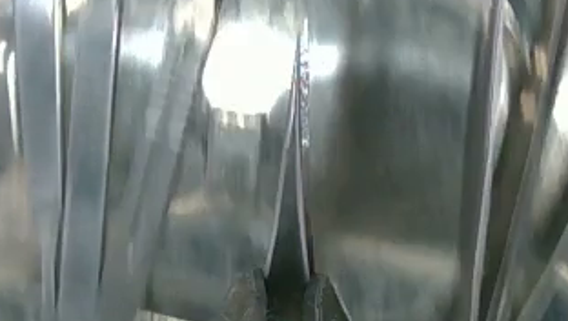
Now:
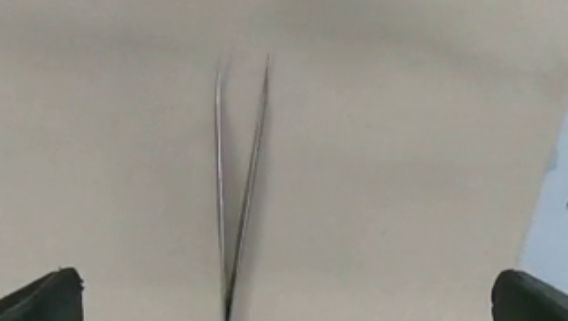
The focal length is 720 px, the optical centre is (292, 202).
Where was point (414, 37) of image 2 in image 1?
out of view
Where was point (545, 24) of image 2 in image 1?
out of view
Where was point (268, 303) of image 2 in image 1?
out of view
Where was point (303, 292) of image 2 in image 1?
out of view
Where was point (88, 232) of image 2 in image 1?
out of view
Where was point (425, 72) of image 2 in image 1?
out of view
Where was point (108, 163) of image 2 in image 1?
out of view
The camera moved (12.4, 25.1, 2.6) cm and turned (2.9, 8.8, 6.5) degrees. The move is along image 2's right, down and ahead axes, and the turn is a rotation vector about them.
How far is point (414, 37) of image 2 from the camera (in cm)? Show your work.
In image 1: out of view, so can't triangulate
Estimated depth ≈ 23.1 cm
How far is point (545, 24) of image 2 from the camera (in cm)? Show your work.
In image 1: out of view, so can't triangulate
Estimated depth ≈ 22.7 cm
